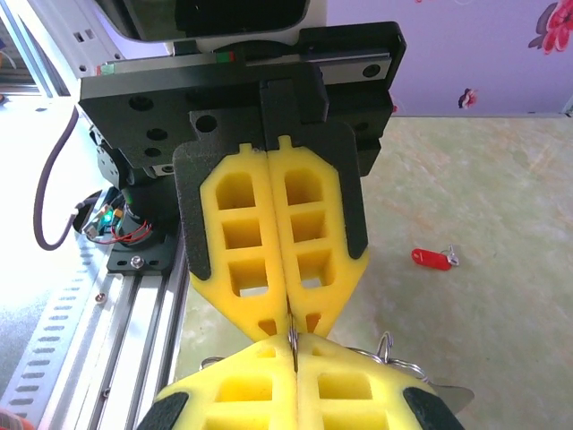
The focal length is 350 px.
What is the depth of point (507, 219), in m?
0.457
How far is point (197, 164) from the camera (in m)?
0.098
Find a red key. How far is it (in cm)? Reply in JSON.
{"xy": [428, 259], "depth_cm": 39.9}
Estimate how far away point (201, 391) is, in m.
0.064
